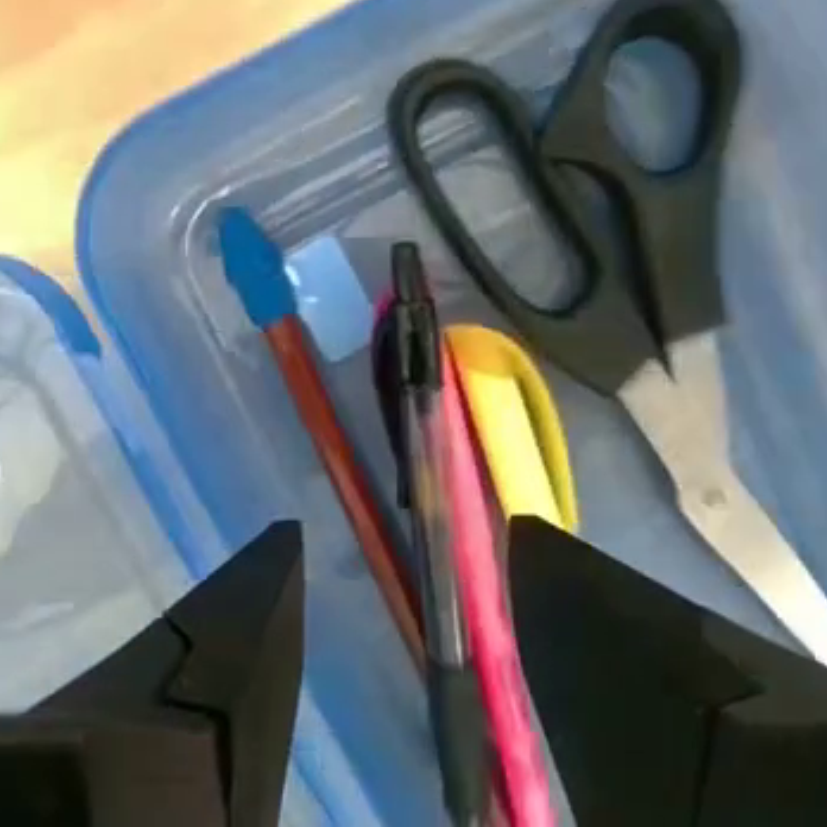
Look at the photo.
(1) Suppose the gripper extends 20 millimeters forward. Do the fingertips end up short of the point level with the pink pen @ [483, 583]?
Solution: Yes.
(2) In comparison with the pink pen @ [483, 583], is the blue cap @ [255, 264] positioned left or right in the photo?
Solution: left
(3) Does a forward move of 36 millimeters take the gripper's fingertips past the blue cap @ [255, 264]?
Solution: No.
(4) Toward the blue cap @ [255, 264], does the pink pen @ [483, 583] need to move up or down in the image?
Solution: up
